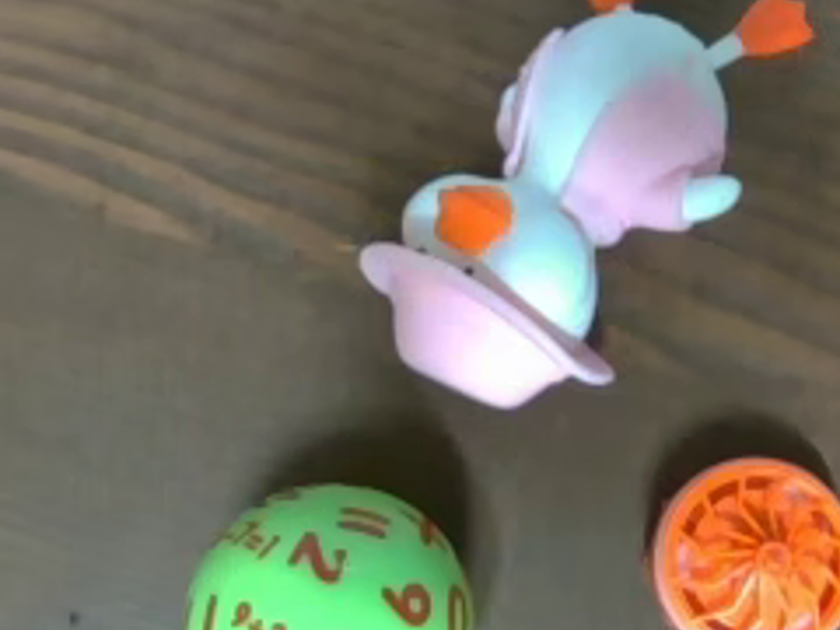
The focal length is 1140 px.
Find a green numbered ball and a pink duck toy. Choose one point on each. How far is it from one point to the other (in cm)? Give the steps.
Green numbered ball: pixel (327, 624), depth: about 23.1 cm
Pink duck toy: pixel (614, 106), depth: about 26.7 cm
Gap across the image: about 13.1 cm
Depth gap = 26.7 - 23.1 = 3.6 cm
Distance = sqrt(gap across the image^2 + depth gap^2) = sqrt(13.1^2 + 3.6^2) = 13.6 cm
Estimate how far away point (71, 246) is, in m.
0.300
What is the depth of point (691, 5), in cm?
32.2
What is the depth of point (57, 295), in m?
0.298
